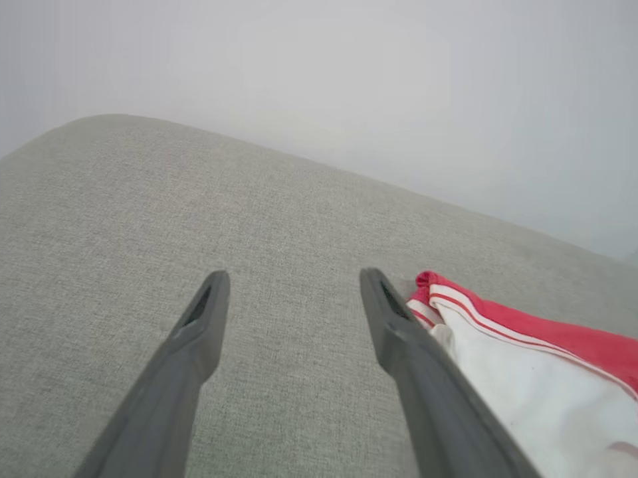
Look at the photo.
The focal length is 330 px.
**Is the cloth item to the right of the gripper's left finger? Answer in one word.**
Yes

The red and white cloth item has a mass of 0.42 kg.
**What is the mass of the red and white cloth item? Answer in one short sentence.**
The red and white cloth item has a mass of 0.42 kg.

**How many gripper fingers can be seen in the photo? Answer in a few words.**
Two gripper fingers

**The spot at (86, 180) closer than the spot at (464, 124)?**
Yes.

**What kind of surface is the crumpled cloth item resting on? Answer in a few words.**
A grey, fabric-like surface

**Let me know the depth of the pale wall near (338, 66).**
~49.0 cm.

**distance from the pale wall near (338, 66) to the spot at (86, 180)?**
~38.4 cm.

